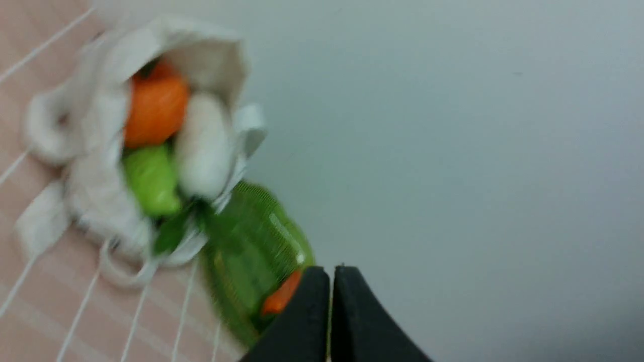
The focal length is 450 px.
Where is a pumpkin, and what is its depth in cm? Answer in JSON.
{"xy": [159, 87], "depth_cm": 39.8}
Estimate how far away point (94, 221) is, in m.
0.346
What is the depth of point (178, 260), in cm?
44.1
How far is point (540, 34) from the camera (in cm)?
51.6
